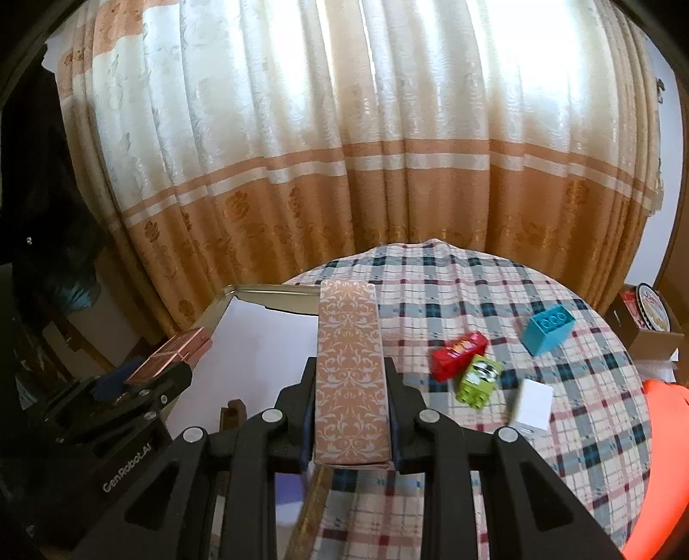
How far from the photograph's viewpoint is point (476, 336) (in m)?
0.254

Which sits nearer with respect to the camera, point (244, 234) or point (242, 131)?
point (242, 131)

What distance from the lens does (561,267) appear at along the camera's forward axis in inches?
24.69

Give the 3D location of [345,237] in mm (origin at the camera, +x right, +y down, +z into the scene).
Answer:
(-4, -146, 638)

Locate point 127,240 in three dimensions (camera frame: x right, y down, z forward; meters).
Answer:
(-0.862, -0.223, 0.754)

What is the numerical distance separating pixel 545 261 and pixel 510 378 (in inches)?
23.26

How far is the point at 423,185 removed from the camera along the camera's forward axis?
516mm

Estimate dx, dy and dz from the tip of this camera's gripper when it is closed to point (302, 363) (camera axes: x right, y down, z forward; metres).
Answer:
(-0.049, 0.036, 0.151)

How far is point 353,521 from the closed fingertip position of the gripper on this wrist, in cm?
14.5

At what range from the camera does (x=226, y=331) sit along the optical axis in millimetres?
319

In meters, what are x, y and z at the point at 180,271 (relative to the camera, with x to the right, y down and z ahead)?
(-0.614, -0.094, 0.836)

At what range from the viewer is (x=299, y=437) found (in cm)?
6.9

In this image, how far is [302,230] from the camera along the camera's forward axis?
65.1 cm

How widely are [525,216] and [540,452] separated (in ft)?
2.036

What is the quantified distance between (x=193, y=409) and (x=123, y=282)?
1111mm

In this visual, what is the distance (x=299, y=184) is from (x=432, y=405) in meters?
0.563

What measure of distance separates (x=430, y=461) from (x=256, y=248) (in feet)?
2.517

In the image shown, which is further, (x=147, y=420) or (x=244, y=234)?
(x=244, y=234)

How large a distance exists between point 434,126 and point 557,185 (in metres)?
0.360

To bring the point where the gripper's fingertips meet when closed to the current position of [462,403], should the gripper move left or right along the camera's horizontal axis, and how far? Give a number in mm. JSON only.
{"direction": "right", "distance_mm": 112}

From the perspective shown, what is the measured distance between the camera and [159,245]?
0.758m

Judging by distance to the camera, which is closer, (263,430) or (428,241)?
(263,430)

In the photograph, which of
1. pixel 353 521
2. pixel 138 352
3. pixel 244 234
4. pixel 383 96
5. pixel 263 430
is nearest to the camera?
pixel 263 430

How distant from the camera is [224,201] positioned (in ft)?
2.022

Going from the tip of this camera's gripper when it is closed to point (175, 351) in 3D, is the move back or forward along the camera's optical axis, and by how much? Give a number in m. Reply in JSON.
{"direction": "forward", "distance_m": 0.025}

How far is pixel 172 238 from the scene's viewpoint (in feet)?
2.516

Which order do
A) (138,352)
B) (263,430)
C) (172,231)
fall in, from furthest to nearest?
(138,352) > (172,231) > (263,430)
